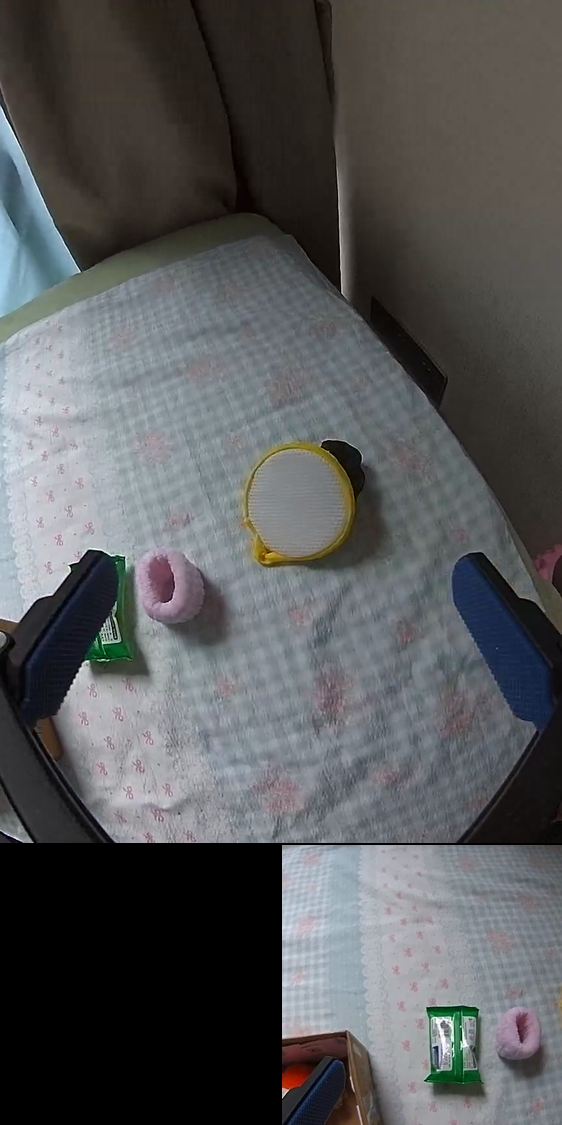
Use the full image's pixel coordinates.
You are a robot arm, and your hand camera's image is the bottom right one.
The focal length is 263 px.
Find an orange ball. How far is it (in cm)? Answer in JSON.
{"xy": [297, 1076], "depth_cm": 27.7}
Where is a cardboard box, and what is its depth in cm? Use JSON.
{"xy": [367, 1100], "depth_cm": 26.6}
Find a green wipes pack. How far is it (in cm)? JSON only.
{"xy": [454, 1044], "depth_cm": 34.9}
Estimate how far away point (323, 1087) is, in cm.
9.2
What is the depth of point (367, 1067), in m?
0.33
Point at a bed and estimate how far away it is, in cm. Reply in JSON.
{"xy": [286, 938], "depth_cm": 41.2}
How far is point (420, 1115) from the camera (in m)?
0.33
